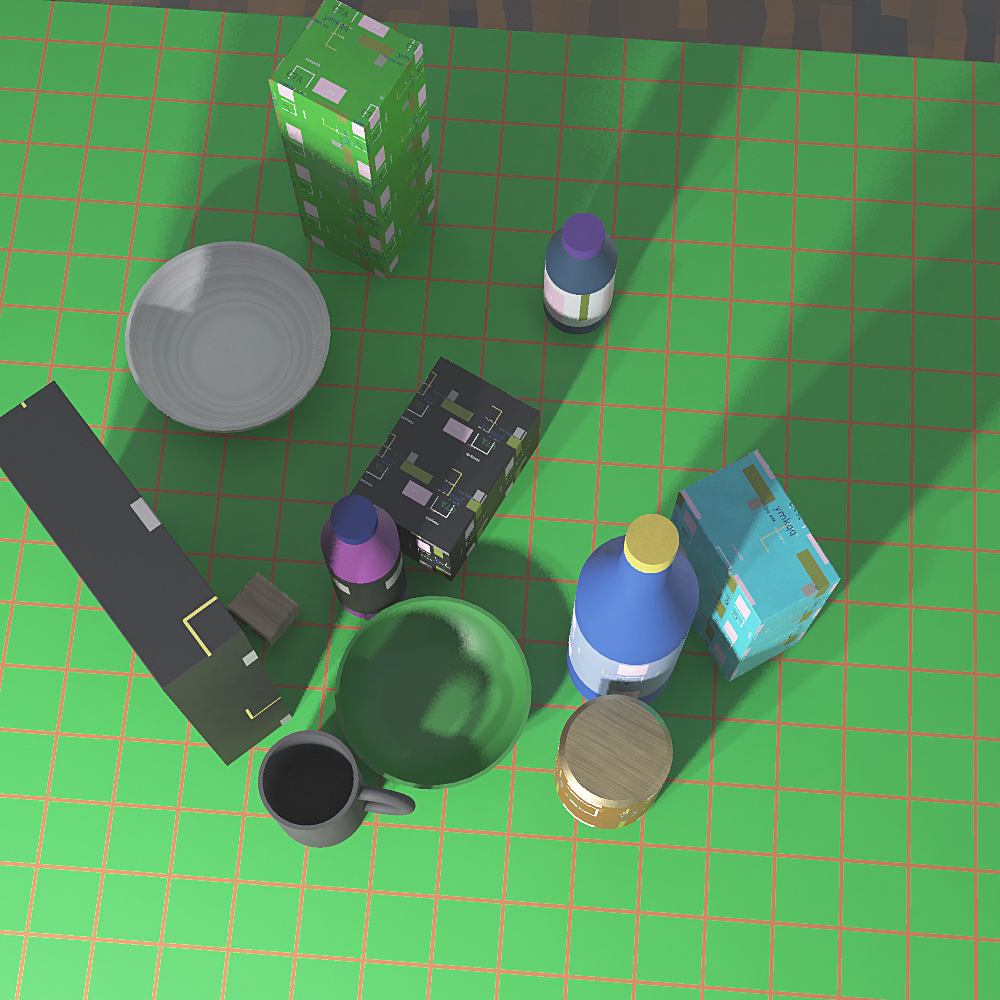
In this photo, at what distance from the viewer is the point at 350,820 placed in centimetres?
123.0

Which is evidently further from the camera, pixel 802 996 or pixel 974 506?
pixel 974 506

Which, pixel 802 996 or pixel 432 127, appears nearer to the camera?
pixel 802 996

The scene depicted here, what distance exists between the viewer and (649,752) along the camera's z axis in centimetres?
118.5

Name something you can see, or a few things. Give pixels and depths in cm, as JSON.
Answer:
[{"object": "box", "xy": [750, 564], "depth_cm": 115.7}, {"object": "bowl", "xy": [433, 692], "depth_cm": 130.5}]

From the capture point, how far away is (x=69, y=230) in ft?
4.662

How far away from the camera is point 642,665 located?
1165mm

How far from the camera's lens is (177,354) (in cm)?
138.4

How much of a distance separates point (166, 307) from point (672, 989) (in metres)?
0.619

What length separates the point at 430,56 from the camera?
1468 mm

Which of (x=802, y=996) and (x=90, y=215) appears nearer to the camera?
(x=802, y=996)

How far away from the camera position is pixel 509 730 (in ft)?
4.195

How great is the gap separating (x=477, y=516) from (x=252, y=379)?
0.714 feet

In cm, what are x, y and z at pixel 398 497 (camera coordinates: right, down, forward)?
(-7.1, -0.2, 127.9)

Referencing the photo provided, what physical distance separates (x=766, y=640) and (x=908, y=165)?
1.438 ft

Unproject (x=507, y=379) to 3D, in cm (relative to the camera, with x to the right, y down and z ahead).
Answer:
(0.6, -9.1, 138.3)

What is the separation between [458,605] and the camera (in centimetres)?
129.8

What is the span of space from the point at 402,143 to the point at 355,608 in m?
0.328
